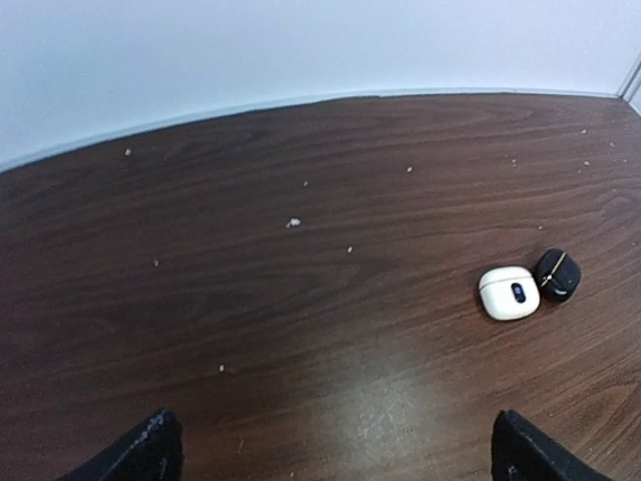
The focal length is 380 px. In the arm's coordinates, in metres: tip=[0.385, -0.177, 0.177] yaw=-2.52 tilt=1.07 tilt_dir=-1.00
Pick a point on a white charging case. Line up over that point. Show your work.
White charging case: pixel (508, 289)
Going straight down, the gripper lands at: (314, 465)
Error right in the image ≈ 0.153 m
Error up in the image ≈ 0.128 m
Image right, in the arm's axes = (cos(yaw), sin(yaw)) = (cos(-2.52), sin(-2.52)) = (-0.813, -0.582)
Image up, in the arm's axes = (-sin(yaw), cos(yaw)) = (0.582, -0.813)
Move = error right × image right + error up × image up = 0.153 × (-0.813, -0.582) + 0.128 × (0.582, -0.813) = (-0.050, -0.193) m
Target = tip + move = (0.385, -0.177) + (-0.050, -0.193) = (0.335, -0.370) m
Length of the move = √((-0.050)² + (-0.193)²) = 0.199 m
Lined up before the move (within 0.02 m)? 0.199 ≥ 0.02, so no
